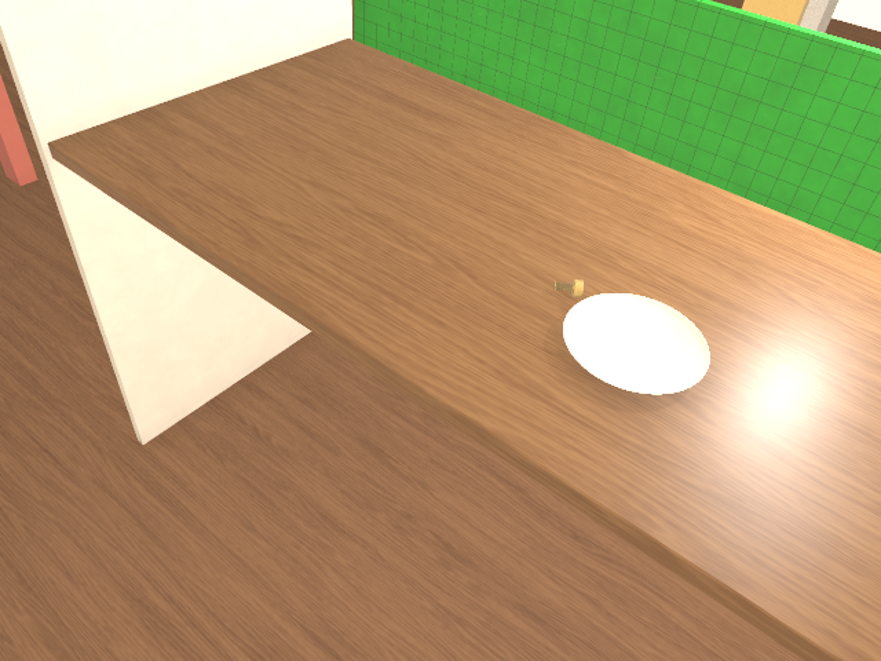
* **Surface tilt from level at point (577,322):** 32°
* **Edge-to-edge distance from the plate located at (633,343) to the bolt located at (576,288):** 2.0 cm
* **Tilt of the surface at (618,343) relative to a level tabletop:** 0°
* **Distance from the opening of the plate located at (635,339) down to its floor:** 1.6 cm
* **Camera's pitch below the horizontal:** 43°
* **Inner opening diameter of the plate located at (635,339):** 17.6 cm
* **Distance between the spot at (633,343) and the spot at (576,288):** 10.9 cm
